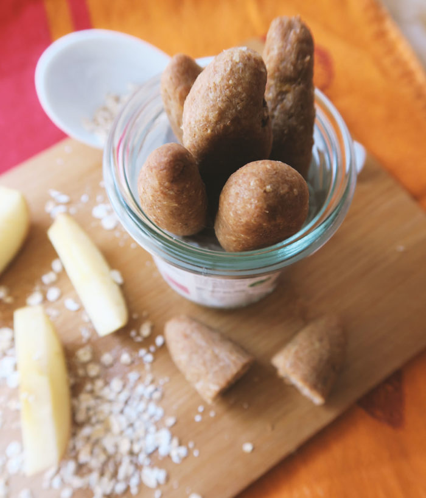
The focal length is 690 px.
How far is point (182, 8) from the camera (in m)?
0.338
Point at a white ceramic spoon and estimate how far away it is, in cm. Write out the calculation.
Pixel: (98, 75)
Edges: (35, 71), (364, 149)
Apparent size = √((364 - 35)² + (149 - 71)²) = 338 px
Physical size ≈ 14.5 cm
Distance = focal length × physical size / apparent size = 690 × 14.5 / 338 = 29.6 cm
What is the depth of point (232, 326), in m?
0.270
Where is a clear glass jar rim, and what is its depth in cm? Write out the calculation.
Pixel: (222, 258)
Edges: (112, 206), (346, 210)
Apparent size = √((346 - 112)² + (210 - 206)²) = 234 px
Physical size ≈ 7.1 cm
Distance = focal length × physical size / apparent size = 690 × 7.1 / 234 = 20.9 cm
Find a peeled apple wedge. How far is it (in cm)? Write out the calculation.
Pixel: (41, 389)
Edges: (34, 306), (48, 467)
Apparent size = √((48 - 34)² + (467 - 306)²) = 162 px
Physical size ≈ 5.8 cm
Distance = focal length × physical size / apparent size = 690 × 5.8 / 162 = 24.7 cm
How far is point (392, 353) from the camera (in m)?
0.268
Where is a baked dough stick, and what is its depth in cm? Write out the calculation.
Pixel: (291, 91)
Edges: (287, 17), (294, 168)
Apparent size = √((294 - 287)² + (168 - 17)²) = 151 px
Physical size ≈ 4.4 cm
Distance = focal length × physical size / apparent size = 690 × 4.4 / 151 = 20.1 cm
